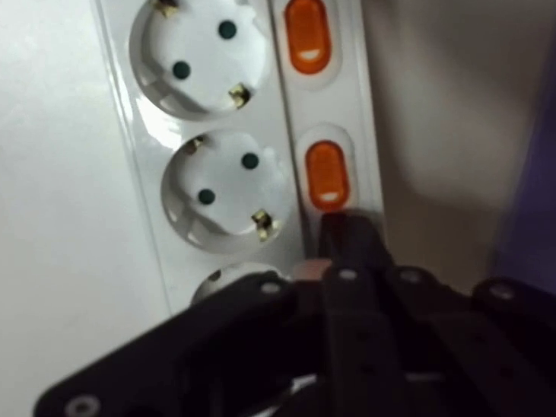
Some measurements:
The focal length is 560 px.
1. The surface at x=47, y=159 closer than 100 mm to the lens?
Nope.
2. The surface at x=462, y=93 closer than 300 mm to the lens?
Yep.
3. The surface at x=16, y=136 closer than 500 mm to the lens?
Yep.
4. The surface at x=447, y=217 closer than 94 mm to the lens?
Nope.
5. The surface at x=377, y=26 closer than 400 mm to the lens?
Yep.
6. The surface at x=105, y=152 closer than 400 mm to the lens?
Yep.
